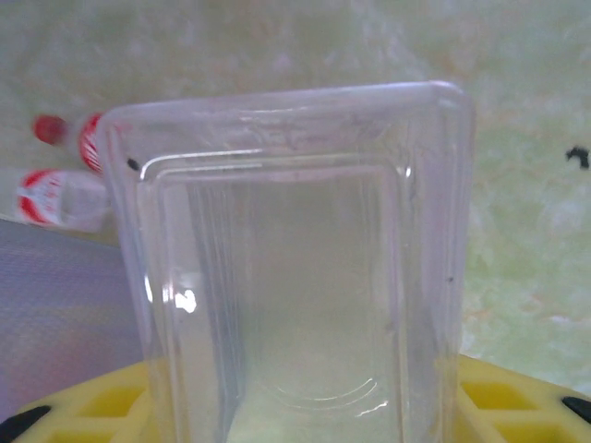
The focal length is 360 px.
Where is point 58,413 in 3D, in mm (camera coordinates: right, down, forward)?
(-42, 33, 62)

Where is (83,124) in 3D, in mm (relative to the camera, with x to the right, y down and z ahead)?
(-253, -115, 419)

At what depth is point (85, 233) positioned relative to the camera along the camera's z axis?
0.39 metres

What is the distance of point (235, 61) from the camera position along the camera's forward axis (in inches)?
15.47

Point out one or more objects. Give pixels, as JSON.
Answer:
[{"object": "clear squarish plastic bottle", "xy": [295, 231]}]

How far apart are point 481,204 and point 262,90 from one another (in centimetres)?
24.4

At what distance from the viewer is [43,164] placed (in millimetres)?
420

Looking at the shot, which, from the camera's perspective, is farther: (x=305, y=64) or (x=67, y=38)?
(x=67, y=38)

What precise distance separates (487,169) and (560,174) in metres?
0.06

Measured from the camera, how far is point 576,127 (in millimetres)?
315

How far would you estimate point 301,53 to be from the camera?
37.9cm

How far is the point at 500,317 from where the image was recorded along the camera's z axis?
0.991 ft

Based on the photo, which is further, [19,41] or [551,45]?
[19,41]

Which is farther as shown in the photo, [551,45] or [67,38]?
[67,38]

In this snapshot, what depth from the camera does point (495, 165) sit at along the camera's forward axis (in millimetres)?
323

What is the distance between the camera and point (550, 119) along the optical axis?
320mm

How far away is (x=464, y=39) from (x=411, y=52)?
0.05 m

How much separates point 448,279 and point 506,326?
0.06 meters
